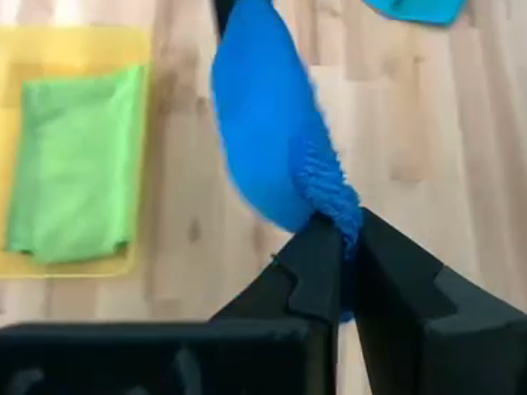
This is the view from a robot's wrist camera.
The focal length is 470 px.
<question>Let me know the length of the lime green towel seen at (72,219). (Unit: inches)</question>
<answer>7.8 in</answer>
<question>From this vantage point, how far off is the yellow tray, in inches?</question>
<answer>20.7 in</answer>
